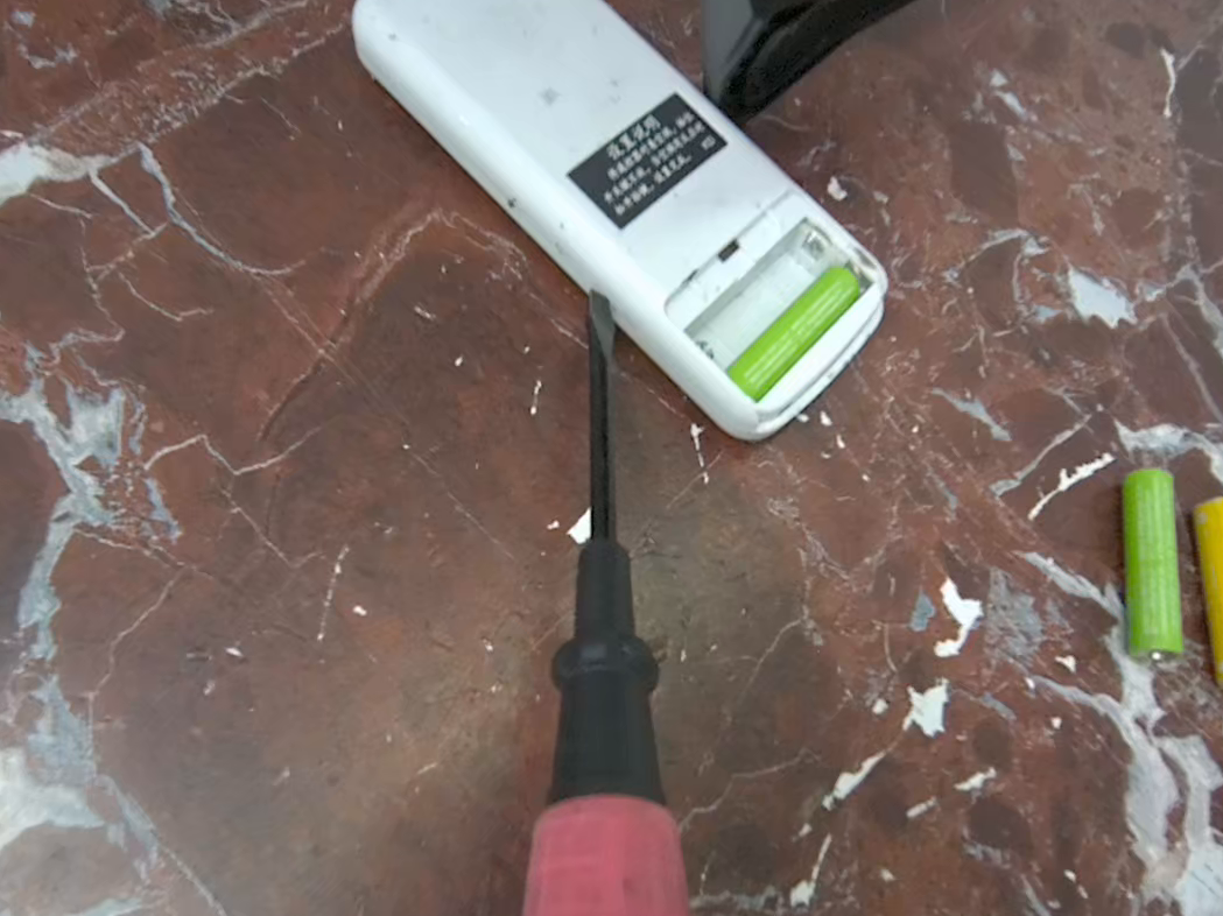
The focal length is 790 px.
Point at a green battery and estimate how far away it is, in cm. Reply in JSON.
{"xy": [1150, 492], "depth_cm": 19.0}
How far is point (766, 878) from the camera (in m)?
0.155
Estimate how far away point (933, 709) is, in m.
0.172
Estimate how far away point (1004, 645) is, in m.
0.181
